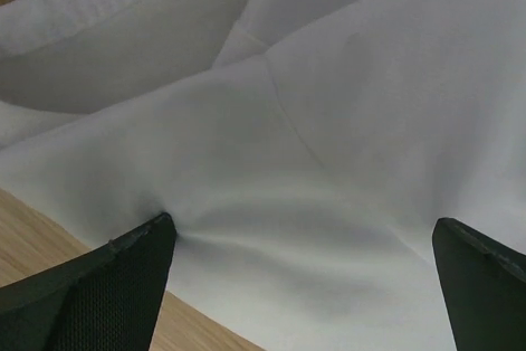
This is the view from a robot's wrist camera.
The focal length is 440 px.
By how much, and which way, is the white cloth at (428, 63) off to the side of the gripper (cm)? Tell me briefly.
About 3.9 centimeters to the right.
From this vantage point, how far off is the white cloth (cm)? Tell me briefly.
Somewhere near 13.7 centimeters.
